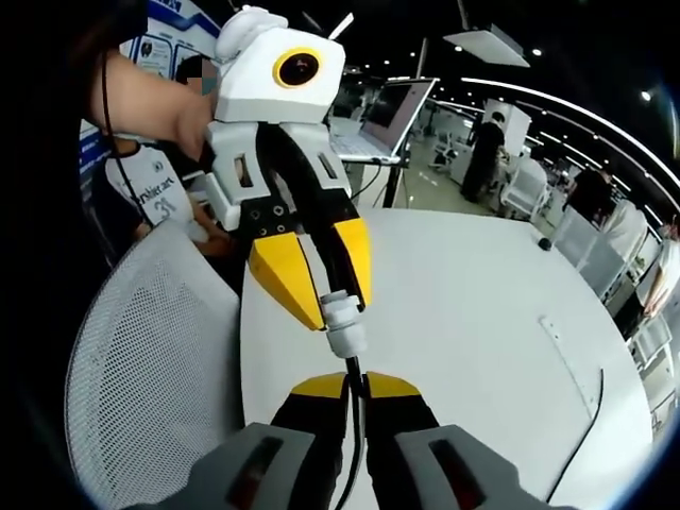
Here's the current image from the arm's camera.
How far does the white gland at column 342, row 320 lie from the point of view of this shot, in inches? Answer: 4.0in
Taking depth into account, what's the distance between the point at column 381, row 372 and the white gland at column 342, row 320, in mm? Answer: 202mm
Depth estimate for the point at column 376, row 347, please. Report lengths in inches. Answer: 11.5in
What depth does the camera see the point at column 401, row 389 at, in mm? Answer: 82mm
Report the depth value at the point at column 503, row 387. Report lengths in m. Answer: 0.247m
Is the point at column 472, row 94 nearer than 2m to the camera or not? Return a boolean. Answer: False
